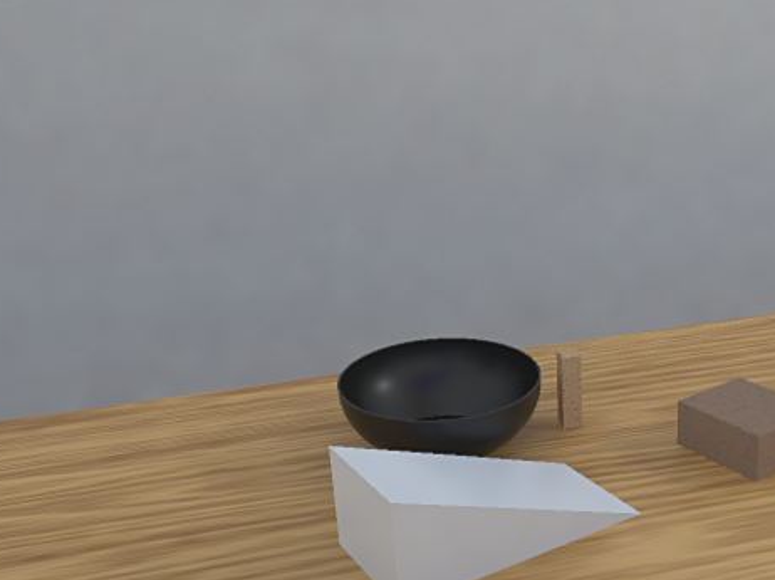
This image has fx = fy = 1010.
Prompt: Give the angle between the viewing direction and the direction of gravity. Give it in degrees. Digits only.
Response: 71

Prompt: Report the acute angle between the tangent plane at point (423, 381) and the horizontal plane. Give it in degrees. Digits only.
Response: 54

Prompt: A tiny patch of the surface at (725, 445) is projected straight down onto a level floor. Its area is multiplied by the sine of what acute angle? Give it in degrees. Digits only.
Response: 0

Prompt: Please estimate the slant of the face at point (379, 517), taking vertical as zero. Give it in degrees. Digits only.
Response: 0

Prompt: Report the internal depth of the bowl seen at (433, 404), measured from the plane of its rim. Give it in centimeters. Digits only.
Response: 5.1

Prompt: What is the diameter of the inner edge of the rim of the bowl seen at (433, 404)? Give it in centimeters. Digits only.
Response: 14.2

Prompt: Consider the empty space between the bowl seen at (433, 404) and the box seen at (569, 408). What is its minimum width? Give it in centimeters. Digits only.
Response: 1.6

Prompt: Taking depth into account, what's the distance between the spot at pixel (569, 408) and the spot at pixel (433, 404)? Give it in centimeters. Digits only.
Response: 10.7

